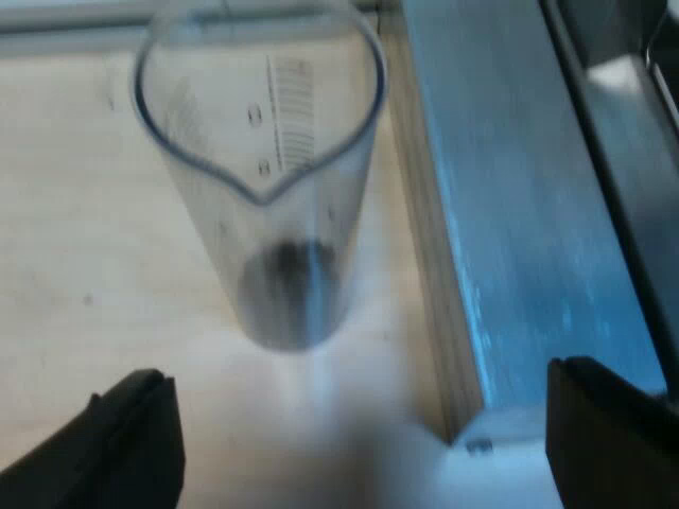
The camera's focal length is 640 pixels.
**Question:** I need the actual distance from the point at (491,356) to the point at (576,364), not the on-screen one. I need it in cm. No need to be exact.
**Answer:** Going straight from the point at (491,356) to the point at (576,364) covers 6 cm.

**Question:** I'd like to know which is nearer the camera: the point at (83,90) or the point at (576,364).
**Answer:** Of the point at (83,90) and the point at (576,364), nearest the camera position is the point at (576,364).

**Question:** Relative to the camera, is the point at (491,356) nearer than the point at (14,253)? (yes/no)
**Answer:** Yes.

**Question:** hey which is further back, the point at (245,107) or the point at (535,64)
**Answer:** When the point at (245,107) and the point at (535,64) are compared by camera distance, the farther is the point at (535,64).

